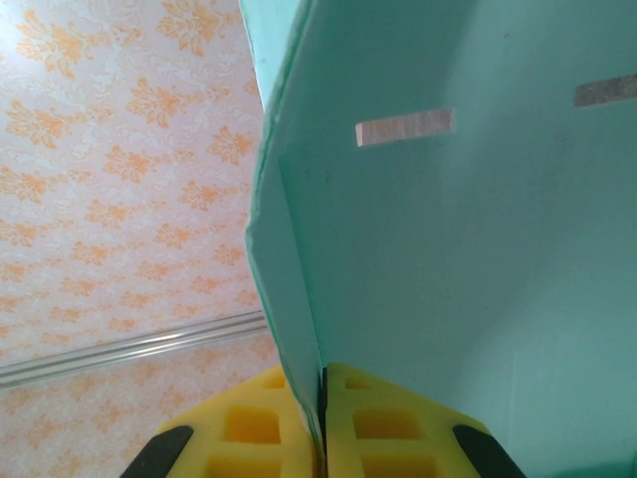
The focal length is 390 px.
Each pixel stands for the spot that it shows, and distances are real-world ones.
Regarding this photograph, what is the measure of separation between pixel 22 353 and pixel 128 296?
280mm

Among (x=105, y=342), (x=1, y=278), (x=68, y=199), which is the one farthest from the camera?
(x=105, y=342)

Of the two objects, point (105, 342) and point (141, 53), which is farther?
point (105, 342)

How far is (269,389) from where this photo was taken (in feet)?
0.248

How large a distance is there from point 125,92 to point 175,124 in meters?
0.058

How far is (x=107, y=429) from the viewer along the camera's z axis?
2.307ft

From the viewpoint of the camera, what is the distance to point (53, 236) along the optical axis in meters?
0.524

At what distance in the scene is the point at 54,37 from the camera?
34.0 centimetres

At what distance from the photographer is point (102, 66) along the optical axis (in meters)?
0.366

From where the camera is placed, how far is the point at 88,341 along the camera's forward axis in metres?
0.758

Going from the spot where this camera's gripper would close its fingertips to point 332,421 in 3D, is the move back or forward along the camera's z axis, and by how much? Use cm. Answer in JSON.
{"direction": "back", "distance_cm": 2.9}

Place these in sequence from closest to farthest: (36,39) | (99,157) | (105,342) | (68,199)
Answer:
(36,39) → (99,157) → (68,199) → (105,342)

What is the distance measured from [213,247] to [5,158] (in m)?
0.279

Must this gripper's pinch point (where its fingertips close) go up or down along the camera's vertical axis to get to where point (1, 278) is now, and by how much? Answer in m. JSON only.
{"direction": "down", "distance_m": 0.027}

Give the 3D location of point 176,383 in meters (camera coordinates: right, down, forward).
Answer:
(-0.281, 0.285, 0.744)

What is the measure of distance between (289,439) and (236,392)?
0.018 meters

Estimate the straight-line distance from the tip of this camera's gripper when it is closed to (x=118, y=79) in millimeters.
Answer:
398

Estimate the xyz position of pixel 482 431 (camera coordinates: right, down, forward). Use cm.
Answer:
(2.5, 3.1, 6.1)

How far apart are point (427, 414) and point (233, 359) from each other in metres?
0.756

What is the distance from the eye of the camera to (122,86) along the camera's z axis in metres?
0.386

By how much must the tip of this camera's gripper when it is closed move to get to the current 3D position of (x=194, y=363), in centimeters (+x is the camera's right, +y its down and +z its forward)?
(-25.3, 21.8, 67.3)

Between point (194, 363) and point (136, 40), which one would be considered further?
point (194, 363)

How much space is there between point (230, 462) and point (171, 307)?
0.723 m

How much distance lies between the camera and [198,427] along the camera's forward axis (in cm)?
6.3

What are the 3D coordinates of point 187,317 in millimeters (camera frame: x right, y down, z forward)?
(-265, 160, 763)

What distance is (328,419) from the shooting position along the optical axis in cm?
6.5

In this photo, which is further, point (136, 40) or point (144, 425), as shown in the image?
point (144, 425)
